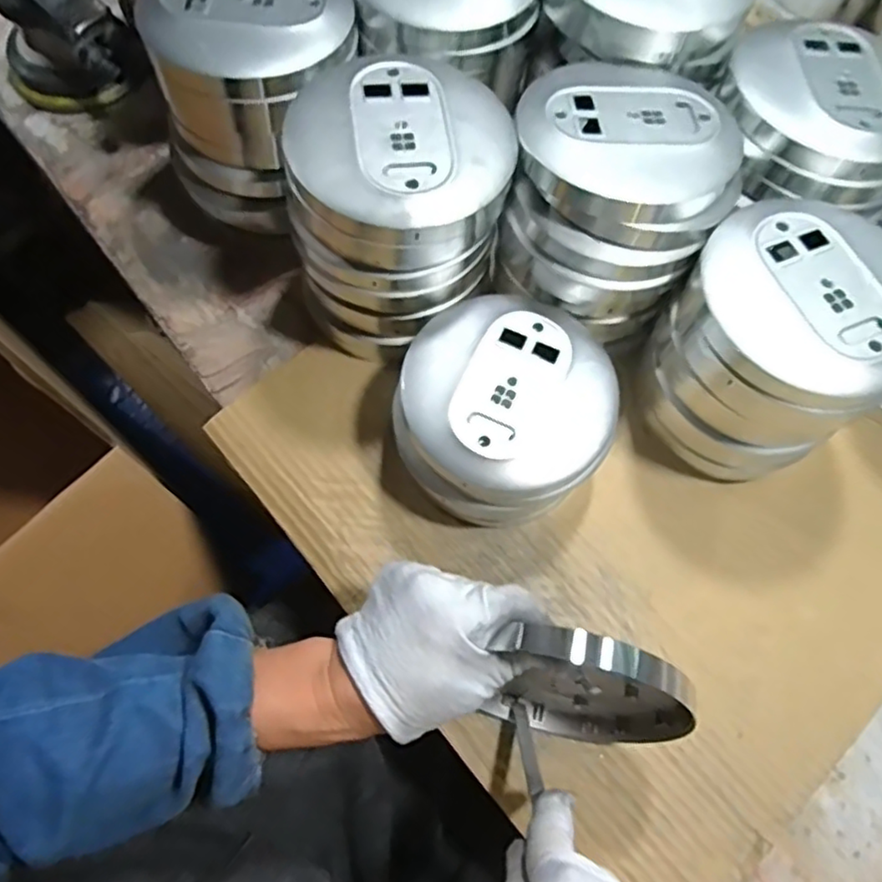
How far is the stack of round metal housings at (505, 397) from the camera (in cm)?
43.9
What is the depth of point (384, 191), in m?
0.378
